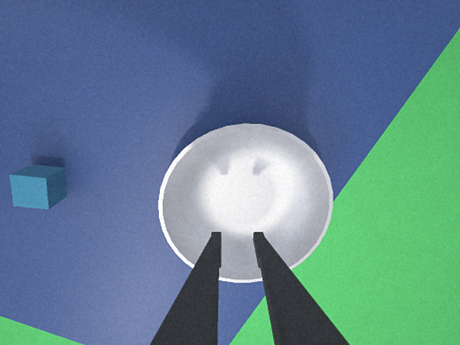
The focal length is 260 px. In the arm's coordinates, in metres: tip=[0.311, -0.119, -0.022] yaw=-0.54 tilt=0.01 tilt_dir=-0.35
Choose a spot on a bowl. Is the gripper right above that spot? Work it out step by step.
Bowl: at (246, 198)
Where the gripper would land: (232, 194)
Error right in the picture ~ 0.013 m
Error up in the picture ~ -0.004 m
Picture right, in the arm's axes = (cos(yaw), sin(yaw)) = (cos(-0.54), sin(-0.54)) = (0.858, -0.514)
Picture up, in the arm's axes = (-sin(yaw), cos(yaw)) = (0.514, 0.858)
Move = error right * picture right + error up * picture up = 0.013 * (0.858, -0.514) + (-0.004) * (0.514, 0.858) = (0.009, -0.010) m
Goal = tip + move = (0.311, -0.119) + (0.009, -0.010) = (0.320, -0.129) m
Length of the move = sqrt(0.009**2 + (-0.010)**2) = 0.013 m
Lined up (within 0.02 m)? 0.013 < 0.02, so yes
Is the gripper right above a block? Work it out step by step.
Block: at (38, 186)
Where the gripper would land: (232, 194)
Error right in the picture ~ -0.156 m
Error up in the picture ~ 0.017 m
Picture right, in the arm's axes = (cos(yaw), sin(yaw)) = (cos(-0.54), sin(-0.54)) = (0.858, -0.514)
Picture up, in the arm's axes = (-sin(yaw), cos(yaw)) = (0.514, 0.858)
Move = error right * picture right + error up * picture up = -0.156 * (0.858, -0.514) + 0.017 * (0.514, 0.858) = (-0.125, 0.095) m
Goal = tip + move = (0.311, -0.119) + (-0.125, 0.095) = (0.186, -0.024) m
Length of the move = sqrt((-0.125)**2 + 0.095**2) = 0.157 m
Lined up (within 0.02 m)? 0.157 >= 0.02, so no
